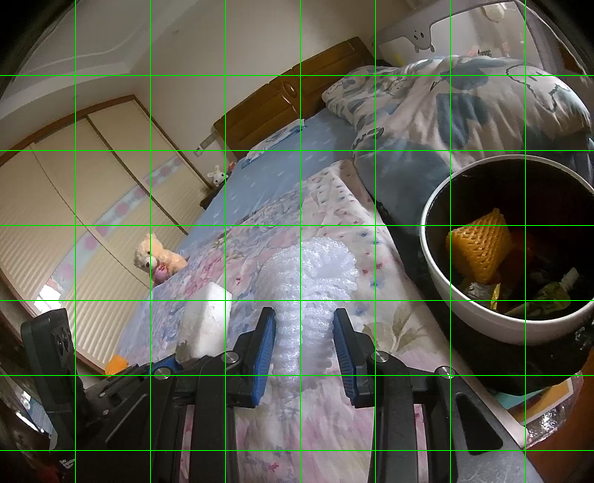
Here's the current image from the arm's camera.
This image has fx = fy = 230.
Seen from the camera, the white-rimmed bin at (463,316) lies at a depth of 12.5 centimeters.
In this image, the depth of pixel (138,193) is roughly 167.6 centimeters.
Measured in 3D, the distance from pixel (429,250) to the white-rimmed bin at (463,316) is 6.2 centimeters.
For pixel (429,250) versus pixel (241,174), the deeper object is pixel (241,174).
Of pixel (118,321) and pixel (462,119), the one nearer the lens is pixel (462,119).
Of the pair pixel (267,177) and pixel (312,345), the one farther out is pixel (267,177).
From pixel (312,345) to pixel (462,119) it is 38.8 centimeters.
